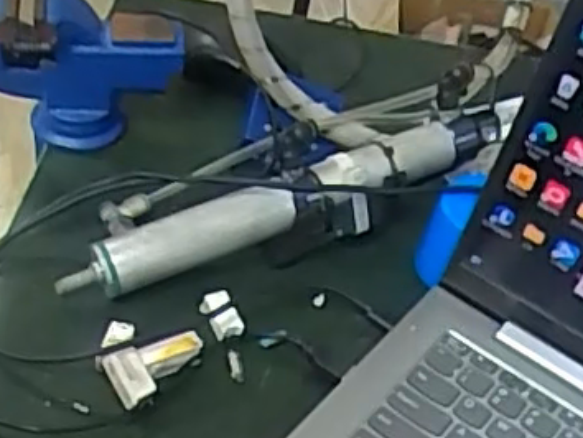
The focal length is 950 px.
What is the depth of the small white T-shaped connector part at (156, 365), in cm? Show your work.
Edges: (111, 387), (198, 334)
Actual size ≈ 5.3 cm
Apparent size = √((198 - 111)² + (387 - 334)²) = 102 px
Depth = focal length × actual size / apparent size = 950 × 5.3 / 102 = 49.4 cm
